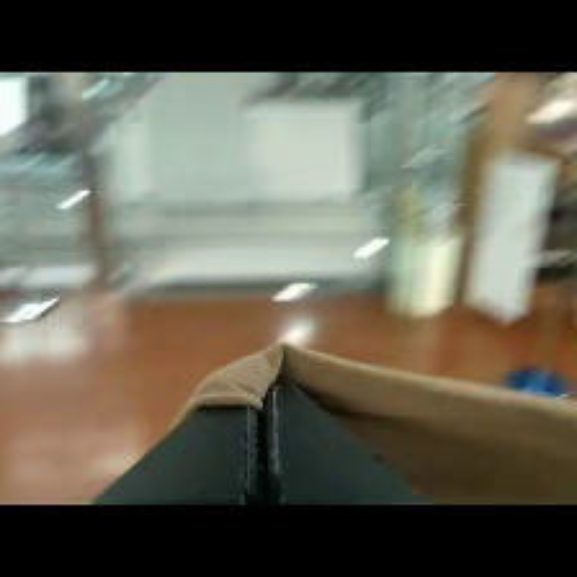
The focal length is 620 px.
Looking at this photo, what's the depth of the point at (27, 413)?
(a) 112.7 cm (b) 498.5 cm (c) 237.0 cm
a

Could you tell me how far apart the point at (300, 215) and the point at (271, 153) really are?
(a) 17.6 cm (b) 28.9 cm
a

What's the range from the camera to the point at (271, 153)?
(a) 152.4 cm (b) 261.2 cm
a

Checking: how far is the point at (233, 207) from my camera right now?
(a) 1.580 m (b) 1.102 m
a

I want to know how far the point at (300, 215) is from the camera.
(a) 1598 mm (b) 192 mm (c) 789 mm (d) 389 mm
a

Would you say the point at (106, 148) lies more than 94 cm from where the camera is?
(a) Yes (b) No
a

